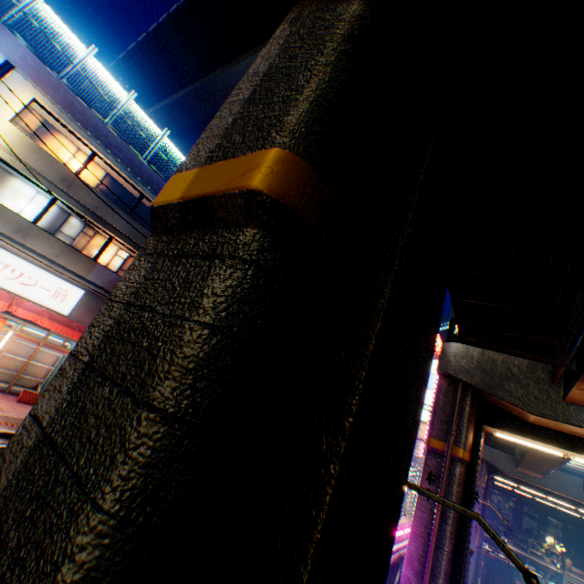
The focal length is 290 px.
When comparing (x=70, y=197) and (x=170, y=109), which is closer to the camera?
(x=70, y=197)

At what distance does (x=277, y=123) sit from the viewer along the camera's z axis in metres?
1.86

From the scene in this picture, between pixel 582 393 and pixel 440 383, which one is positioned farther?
pixel 440 383

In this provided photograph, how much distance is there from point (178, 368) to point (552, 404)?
1402 cm

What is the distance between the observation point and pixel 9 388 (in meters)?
12.7

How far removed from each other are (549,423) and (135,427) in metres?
14.6

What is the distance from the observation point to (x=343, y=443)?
1553mm

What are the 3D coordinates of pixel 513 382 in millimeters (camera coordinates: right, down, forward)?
(8638, 3544, 11398)

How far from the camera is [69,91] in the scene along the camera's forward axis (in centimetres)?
1335

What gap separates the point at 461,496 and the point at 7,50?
992 inches

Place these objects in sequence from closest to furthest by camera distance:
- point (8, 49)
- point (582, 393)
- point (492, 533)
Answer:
point (492, 533), point (582, 393), point (8, 49)

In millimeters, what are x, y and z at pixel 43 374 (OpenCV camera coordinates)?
(-12740, 4231, 14961)

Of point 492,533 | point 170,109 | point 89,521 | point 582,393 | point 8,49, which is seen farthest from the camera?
point 170,109

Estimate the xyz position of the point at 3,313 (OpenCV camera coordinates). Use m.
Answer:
(-12.22, 0.91, 12.35)

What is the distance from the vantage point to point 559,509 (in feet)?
178

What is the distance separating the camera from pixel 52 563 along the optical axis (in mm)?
1100

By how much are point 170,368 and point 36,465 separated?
895 mm

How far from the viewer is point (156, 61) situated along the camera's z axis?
84.0 feet

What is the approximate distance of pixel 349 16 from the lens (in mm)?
2250

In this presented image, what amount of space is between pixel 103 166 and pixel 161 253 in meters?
17.5

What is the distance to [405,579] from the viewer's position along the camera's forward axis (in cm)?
1055

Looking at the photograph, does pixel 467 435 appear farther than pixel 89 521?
Yes

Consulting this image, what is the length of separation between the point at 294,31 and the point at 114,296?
115 inches
